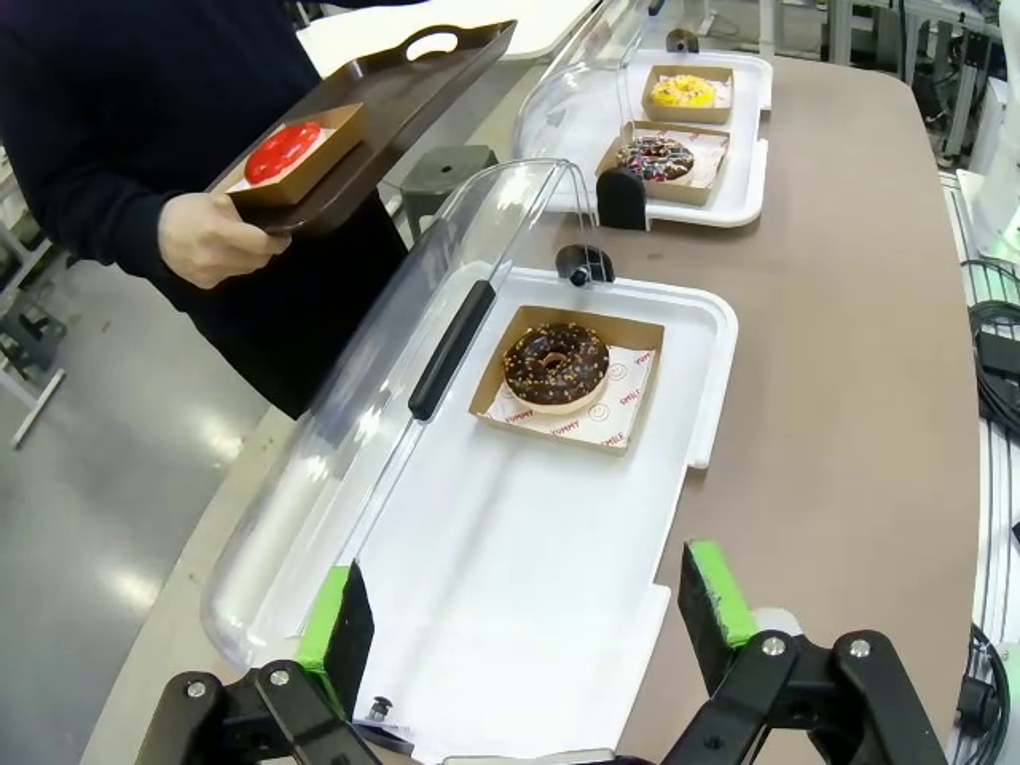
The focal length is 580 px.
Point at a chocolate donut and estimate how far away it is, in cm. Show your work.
Pixel: (553, 367)
Opposite edges: (504, 368), (608, 368)
Size in pixels = 608 - 504 = 104 px
True size: about 9.0 cm
Depth = focal length * true size / size in pixels = 580 * 9.0 / 104 = 50.2 cm
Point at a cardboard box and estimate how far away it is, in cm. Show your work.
Pixel: (625, 333)
Opposite edges: (491, 357), (653, 393)
Size in pixels = sqrt((653 - 491)^2 + (393 - 357)^2) = 166 px
True size: about 15.0 cm
Depth = focal length * true size / size in pixels = 580 * 15.0 / 166 = 52.4 cm
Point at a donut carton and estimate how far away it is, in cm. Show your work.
Pixel: (608, 423)
Opposite edges: (490, 358), (652, 392)
Size in pixels = sqrt((652 - 490)^2 + (392 - 358)^2) = 166 px
True size: about 15.0 cm
Depth = focal length * true size / size in pixels = 580 * 15.0 / 166 = 52.4 cm
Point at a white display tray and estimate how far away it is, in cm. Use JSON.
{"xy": [507, 549], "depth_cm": 43.9}
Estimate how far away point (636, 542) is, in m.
0.417
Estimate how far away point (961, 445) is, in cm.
39.4
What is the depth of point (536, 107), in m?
0.583
